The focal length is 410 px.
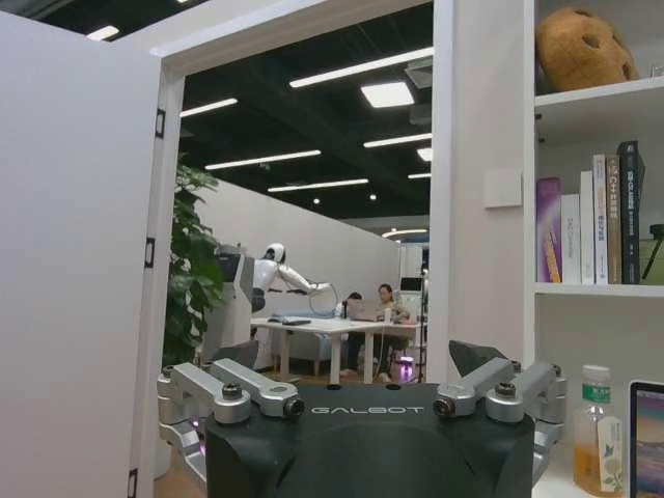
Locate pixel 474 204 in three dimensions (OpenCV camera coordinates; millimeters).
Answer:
(359, -122, 1023)

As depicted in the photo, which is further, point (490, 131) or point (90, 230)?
point (90, 230)

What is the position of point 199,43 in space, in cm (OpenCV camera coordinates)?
(-50.1, -80.3, 155.5)

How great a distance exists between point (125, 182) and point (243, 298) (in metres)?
1.422

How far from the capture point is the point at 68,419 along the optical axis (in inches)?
54.66

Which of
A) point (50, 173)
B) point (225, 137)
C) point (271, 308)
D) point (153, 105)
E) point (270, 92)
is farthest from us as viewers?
point (225, 137)

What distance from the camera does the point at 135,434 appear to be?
156.4 cm

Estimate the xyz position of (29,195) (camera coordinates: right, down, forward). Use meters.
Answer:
(-0.982, -0.189, 1.329)

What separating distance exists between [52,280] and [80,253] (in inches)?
4.83

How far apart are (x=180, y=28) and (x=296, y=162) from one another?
5465 mm

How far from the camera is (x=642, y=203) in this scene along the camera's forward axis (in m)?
0.856

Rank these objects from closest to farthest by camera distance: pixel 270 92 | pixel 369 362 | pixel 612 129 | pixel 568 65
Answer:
pixel 568 65, pixel 612 129, pixel 369 362, pixel 270 92

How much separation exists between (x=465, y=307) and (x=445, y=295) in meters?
0.056

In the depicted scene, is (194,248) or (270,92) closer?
(194,248)

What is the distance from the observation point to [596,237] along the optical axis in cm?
73.1

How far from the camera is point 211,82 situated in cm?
515.5

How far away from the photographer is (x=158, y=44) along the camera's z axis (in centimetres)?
169.2

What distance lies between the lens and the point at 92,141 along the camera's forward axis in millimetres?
1466

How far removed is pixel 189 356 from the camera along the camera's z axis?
2.179m

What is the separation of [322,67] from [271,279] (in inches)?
121.44

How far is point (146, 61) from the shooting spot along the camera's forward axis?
5.281 ft

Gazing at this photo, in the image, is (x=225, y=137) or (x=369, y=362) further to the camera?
(x=225, y=137)

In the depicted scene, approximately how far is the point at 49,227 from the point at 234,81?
382.4 centimetres
